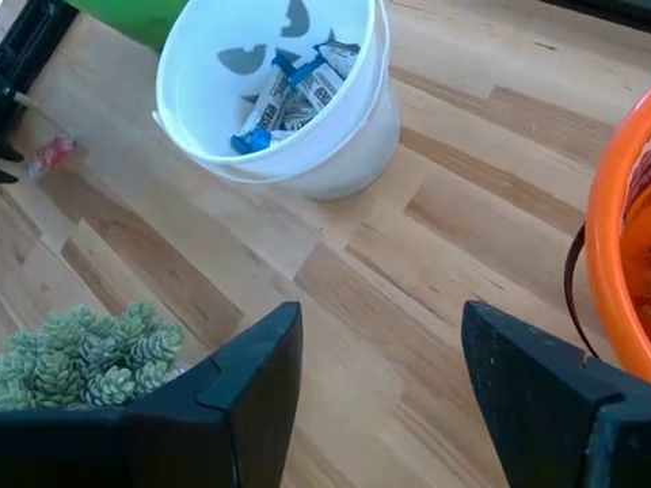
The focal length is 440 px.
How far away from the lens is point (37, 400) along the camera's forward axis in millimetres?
249

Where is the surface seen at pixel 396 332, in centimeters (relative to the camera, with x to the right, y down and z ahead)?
(5.0, 6.1, 30.1)

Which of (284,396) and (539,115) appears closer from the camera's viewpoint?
(284,396)

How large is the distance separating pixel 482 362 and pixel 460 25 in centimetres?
32.0

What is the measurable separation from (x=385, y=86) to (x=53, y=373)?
25.1 centimetres

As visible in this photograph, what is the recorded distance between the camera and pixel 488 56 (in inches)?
12.55

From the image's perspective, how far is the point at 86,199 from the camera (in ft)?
1.55

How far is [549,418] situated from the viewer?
0.07 m

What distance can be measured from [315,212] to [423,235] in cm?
9.0

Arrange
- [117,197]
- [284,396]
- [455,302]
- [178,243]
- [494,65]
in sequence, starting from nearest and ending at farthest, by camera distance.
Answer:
[284,396] < [455,302] < [494,65] < [178,243] < [117,197]

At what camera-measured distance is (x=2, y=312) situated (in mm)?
486

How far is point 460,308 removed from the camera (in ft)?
0.94

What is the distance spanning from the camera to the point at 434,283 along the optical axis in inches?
11.72

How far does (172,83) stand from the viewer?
0.29 meters

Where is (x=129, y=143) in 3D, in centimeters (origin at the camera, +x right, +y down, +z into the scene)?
(-20.3, -10.5, 46.4)

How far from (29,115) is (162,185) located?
0.26 m

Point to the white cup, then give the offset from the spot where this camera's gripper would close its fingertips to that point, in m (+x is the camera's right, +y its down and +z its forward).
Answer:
(278,88), offset (-0.052, -0.139, 0.235)

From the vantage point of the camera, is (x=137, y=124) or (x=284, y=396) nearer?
(x=284, y=396)
